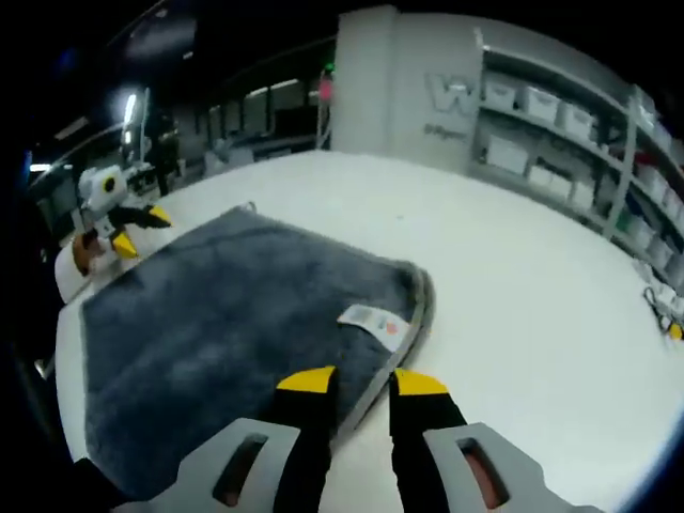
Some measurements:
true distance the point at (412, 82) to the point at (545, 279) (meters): 2.63
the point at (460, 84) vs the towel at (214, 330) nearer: towel at (214, 330)
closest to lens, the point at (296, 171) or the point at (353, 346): point at (353, 346)
